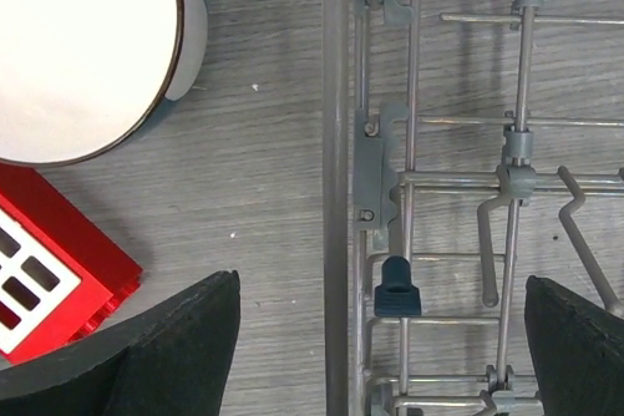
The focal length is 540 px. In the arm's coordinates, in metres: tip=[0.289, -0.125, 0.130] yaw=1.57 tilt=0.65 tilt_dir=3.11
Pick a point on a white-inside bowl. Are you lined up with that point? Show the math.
White-inside bowl: at (21, 10)
Going straight down, the gripper lands at: (380, 284)
Error right in the image ~ -0.123 m
Error up in the image ~ 0.081 m
Image right, in the arm's axes = (cos(yaw), sin(yaw)) = (cos(1.57), sin(1.57)) = (0.001, 1.000)
Image up, in the arm's axes = (-sin(yaw), cos(yaw)) = (-1.000, 0.001)
Move = error right * image right + error up * image up = -0.123 * (0.001, 1.000) + 0.081 * (-1.000, 0.001) = (-0.081, -0.123) m
Target = tip + move = (0.289, -0.125) + (-0.081, -0.123) = (0.208, -0.248) m
Length of the move = sqrt((-0.081)**2 + (-0.123)**2) = 0.147 m
Lined up (within 0.02 m)? 0.147 >= 0.02, so no
